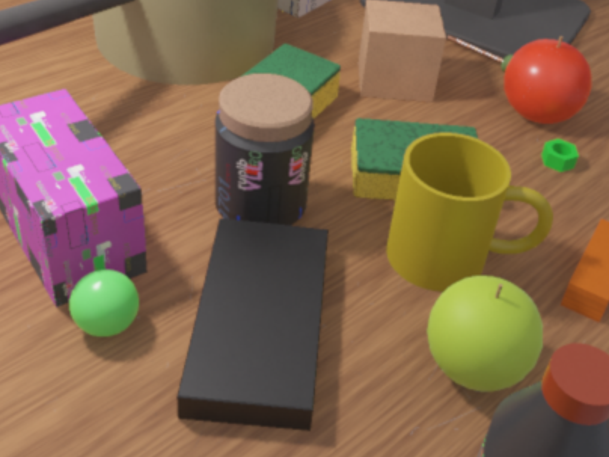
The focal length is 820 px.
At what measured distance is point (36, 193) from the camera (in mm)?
496

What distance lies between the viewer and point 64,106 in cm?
56.1

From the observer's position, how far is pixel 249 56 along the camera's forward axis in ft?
2.404

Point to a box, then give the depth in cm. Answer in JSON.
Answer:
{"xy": [257, 328], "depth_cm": 50.1}

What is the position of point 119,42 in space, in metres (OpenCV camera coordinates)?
(-0.158, -0.159, 0.711)

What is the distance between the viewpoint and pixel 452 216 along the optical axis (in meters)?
0.516

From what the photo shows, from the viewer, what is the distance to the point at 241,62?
2.394ft

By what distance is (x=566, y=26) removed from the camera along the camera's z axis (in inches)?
33.13

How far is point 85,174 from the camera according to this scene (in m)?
0.512

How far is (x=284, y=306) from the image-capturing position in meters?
0.514

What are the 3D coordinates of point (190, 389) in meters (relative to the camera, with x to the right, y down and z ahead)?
(-0.063, 0.089, 0.466)

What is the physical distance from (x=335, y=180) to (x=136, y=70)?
212 mm

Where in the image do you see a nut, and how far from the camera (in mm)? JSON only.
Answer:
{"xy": [560, 156], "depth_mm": 666}

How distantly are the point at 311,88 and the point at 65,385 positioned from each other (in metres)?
0.311
